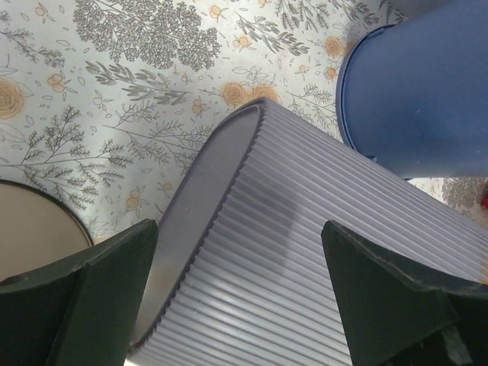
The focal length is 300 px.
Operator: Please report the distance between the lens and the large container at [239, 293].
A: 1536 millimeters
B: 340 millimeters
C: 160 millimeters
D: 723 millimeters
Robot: C
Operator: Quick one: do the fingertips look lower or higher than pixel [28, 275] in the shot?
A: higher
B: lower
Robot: A
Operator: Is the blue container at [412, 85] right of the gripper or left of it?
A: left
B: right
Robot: B
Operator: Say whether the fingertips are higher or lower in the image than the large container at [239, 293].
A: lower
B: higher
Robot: B
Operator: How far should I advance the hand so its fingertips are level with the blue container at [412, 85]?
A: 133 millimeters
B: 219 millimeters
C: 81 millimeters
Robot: B
